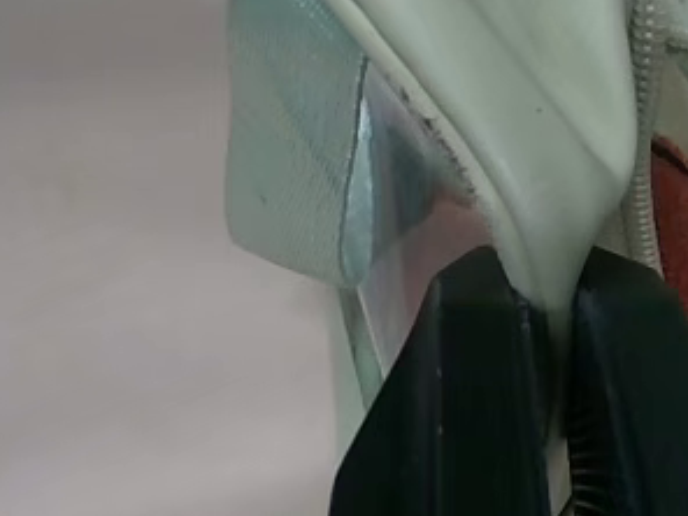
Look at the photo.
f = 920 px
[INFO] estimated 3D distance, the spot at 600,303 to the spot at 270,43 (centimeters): 7.1
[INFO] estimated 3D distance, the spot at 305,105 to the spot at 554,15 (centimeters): 4.7
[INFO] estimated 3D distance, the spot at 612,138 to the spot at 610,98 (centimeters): 0.5
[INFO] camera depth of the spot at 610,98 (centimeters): 9.0
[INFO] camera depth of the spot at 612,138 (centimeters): 8.7
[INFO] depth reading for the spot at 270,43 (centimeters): 13.0
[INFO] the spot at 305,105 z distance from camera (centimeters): 13.2
